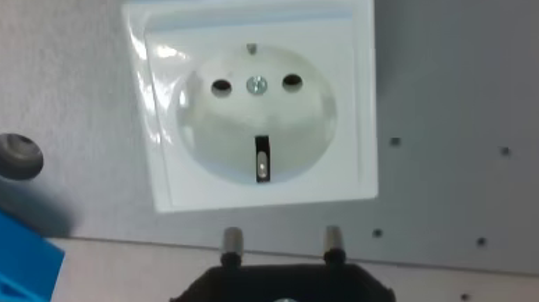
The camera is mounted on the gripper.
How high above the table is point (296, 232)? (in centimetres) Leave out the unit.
0.0
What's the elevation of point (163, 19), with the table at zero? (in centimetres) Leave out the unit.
4.7
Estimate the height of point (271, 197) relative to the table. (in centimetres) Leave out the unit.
5.2
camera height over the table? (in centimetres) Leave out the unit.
23.9
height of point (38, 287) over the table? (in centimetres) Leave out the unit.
3.0
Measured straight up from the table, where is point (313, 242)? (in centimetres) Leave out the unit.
0.0
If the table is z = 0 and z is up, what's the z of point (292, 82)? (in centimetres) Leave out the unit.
3.2
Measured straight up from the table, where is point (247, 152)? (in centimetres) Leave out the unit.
4.1
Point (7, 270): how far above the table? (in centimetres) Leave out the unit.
3.1
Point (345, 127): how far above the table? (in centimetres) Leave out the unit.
5.2
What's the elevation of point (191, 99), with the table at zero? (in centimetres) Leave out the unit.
4.4
